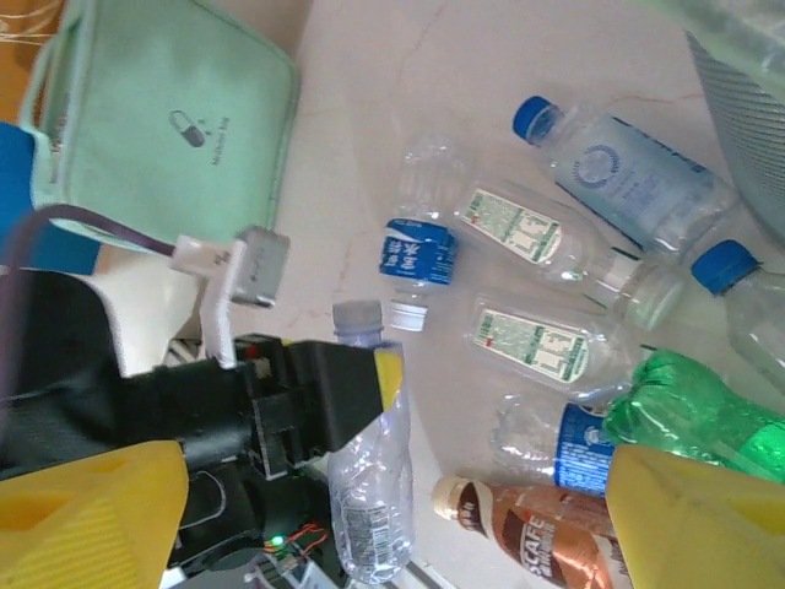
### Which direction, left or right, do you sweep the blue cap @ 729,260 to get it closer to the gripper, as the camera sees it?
left

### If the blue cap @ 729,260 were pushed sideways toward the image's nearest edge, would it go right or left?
right

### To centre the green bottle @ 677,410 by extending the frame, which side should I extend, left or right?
right

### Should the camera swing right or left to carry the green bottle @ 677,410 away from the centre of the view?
left

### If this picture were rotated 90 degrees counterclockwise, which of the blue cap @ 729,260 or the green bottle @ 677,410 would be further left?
the blue cap

